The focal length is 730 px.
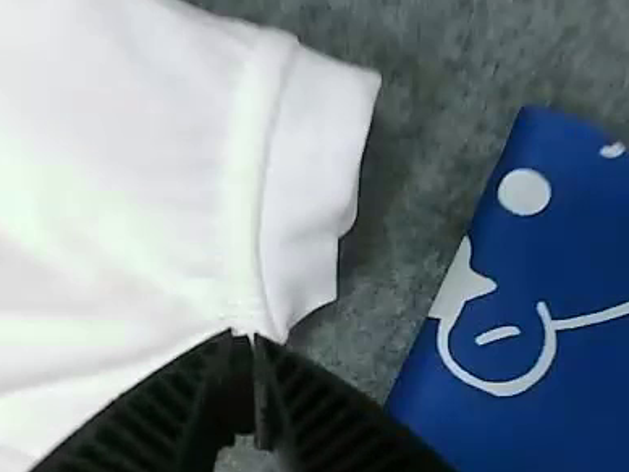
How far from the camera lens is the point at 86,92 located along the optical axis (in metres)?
0.150

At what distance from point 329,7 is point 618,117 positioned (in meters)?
0.074

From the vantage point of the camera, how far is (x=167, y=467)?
0.096 meters

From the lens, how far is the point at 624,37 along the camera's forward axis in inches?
6.88

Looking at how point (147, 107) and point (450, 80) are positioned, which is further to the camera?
point (450, 80)

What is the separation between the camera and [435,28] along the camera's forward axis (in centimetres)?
17.1

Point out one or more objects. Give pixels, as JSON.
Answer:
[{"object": "pinched hem", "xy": [277, 261]}]

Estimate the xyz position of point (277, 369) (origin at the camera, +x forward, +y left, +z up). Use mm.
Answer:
(122, 6, -22)

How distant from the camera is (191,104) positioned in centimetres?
14.9

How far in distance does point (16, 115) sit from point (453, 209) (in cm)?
10.2

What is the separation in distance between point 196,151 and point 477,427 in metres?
0.095

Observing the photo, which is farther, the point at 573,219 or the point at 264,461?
the point at 264,461

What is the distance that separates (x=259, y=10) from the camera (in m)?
0.167

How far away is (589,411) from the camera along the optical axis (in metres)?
0.180

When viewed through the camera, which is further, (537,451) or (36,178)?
(537,451)

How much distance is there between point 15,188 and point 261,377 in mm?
70

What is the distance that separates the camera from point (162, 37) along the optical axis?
0.486 ft

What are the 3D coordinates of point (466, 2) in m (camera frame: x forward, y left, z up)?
(0.170, -0.034, 0.053)
